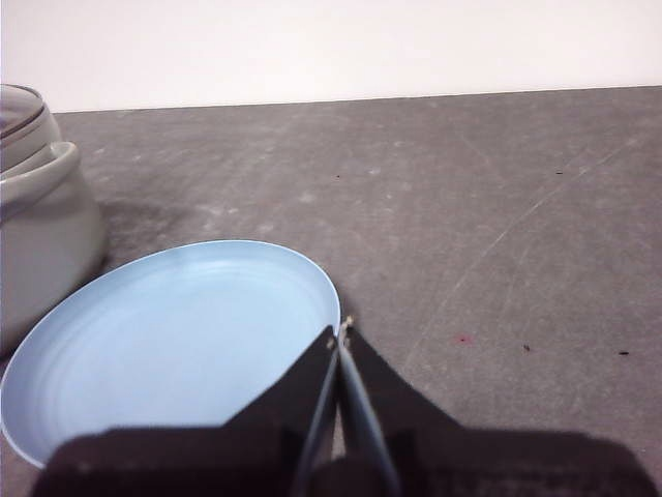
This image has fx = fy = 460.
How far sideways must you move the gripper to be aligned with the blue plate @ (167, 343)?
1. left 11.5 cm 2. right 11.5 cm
1
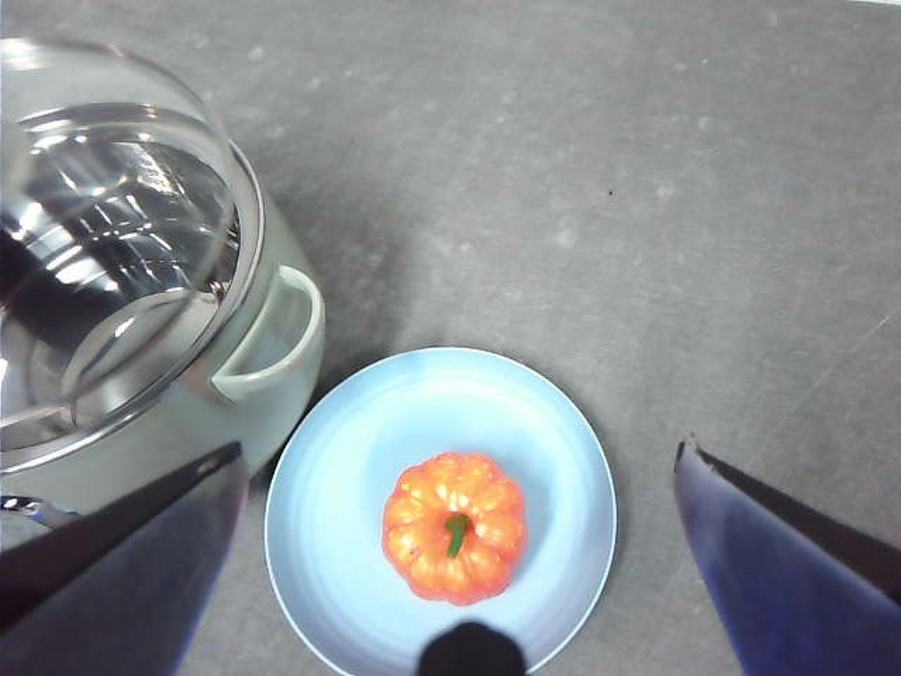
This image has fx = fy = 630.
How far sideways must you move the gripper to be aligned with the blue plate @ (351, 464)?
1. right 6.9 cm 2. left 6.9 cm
2
